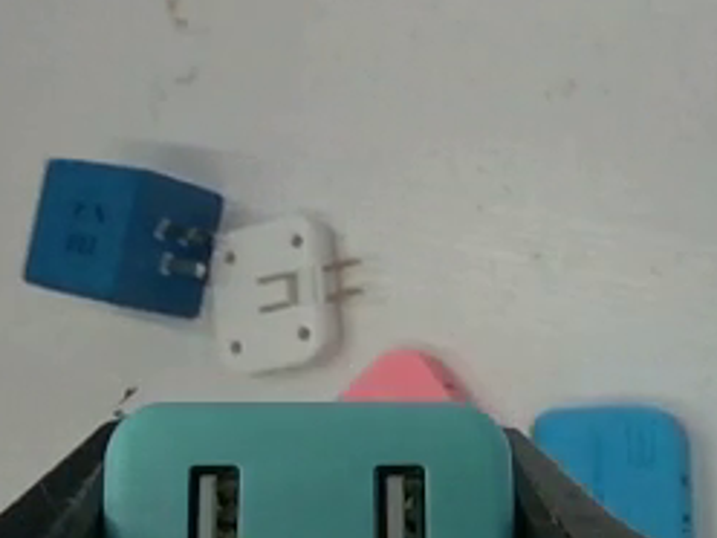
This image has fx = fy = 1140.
- gripper opening for the blue socket block @ column 119, row 238: 7.9 cm.
- measured depth of the blue socket block @ column 119, row 238: 47.8 cm.
